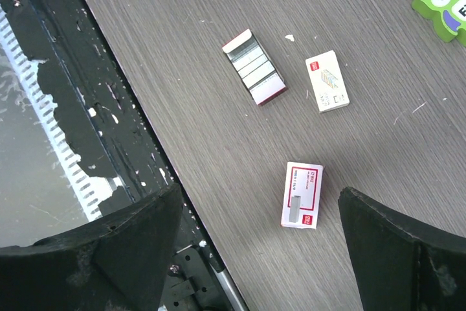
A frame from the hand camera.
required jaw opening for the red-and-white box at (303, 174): 3 centimetres.
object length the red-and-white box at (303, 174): 7 centimetres.
